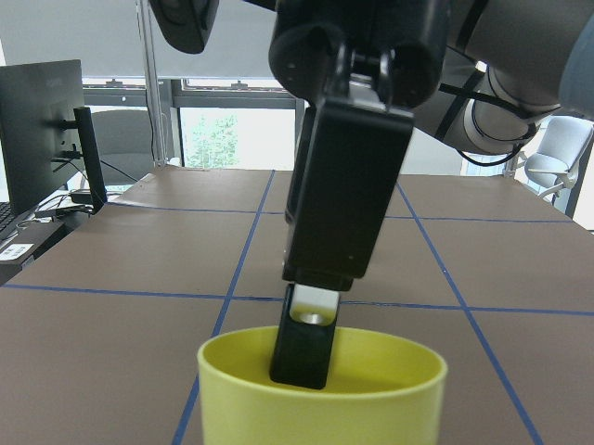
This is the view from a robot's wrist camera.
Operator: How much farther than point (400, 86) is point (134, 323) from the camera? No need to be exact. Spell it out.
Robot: forty-nine centimetres
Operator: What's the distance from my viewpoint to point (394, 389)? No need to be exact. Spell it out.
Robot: seventeen centimetres
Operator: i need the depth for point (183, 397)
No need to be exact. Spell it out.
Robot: fifty-three centimetres
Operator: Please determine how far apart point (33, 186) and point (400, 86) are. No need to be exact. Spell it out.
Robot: one hundred seven centimetres
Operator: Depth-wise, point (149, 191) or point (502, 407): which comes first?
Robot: point (502, 407)
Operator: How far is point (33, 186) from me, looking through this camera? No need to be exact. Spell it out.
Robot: one hundred one centimetres
